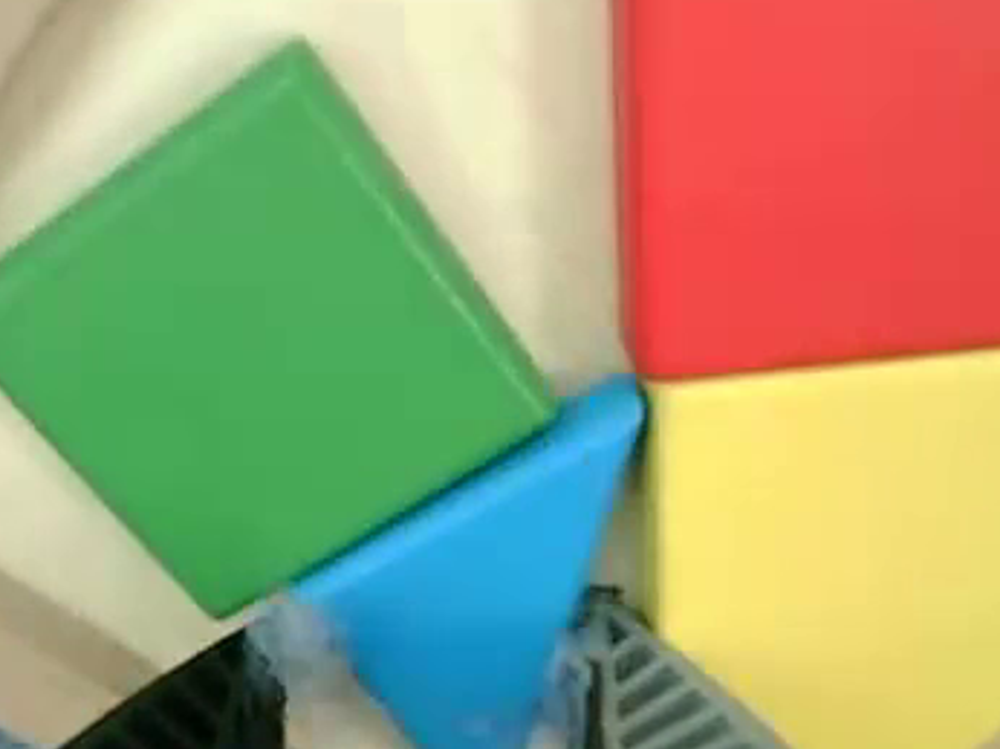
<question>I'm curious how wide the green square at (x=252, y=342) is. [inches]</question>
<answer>roughly 1.4 inches</answer>
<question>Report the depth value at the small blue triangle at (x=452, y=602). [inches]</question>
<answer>Somewhere near 4.5 inches.</answer>
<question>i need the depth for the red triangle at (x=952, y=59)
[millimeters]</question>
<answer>I'd estimate 92 millimeters.</answer>
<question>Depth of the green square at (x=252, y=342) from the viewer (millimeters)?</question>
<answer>Depth: 103 millimeters.</answer>
